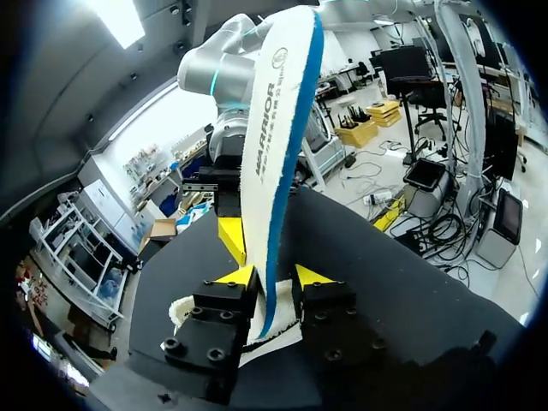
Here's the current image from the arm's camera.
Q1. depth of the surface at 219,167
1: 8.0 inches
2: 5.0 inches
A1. 1

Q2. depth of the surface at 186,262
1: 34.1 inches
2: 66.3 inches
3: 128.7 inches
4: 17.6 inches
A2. 4

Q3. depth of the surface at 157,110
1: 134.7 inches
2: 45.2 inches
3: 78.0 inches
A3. 1

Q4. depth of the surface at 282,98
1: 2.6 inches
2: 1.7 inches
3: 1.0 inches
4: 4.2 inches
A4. 1

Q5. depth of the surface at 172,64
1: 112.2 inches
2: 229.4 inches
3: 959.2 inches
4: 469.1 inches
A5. 1

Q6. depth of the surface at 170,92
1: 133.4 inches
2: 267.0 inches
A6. 1

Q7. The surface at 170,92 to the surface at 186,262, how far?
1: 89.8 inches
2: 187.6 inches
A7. 2

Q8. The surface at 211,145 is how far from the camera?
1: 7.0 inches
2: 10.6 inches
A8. 2

